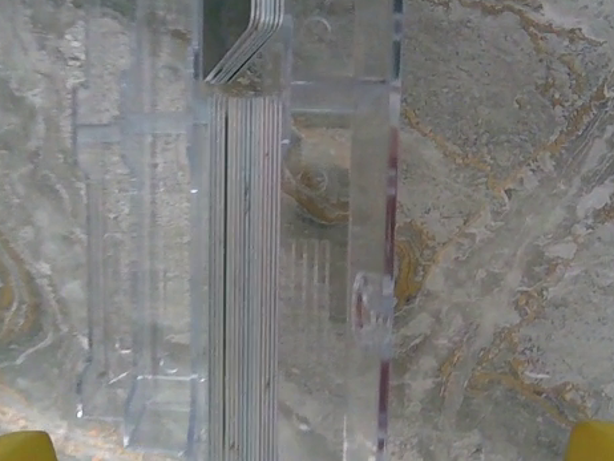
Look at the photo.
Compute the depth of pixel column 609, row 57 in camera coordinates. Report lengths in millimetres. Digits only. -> 195
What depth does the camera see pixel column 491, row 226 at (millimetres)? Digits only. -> 199
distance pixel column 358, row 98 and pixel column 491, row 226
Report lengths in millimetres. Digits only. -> 70
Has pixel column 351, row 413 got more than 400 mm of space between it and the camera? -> No
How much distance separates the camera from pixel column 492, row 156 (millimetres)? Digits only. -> 197
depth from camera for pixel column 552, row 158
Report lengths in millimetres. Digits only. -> 197
